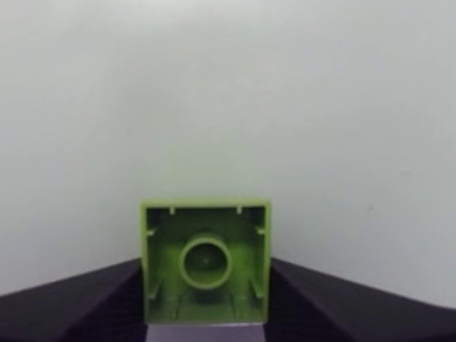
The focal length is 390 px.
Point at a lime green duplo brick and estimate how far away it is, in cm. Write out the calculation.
Pixel: (204, 235)
Endpoints: (204, 201), (204, 323)
Apparent span = 323 - 201 = 122 px
True span ≈ 3.2 cm
Distance = focal length * true span / apparent span = 390 * 3.2 / 122 = 10.2 cm
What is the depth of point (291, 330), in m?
0.074
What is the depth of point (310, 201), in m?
0.116
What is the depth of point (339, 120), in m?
0.117
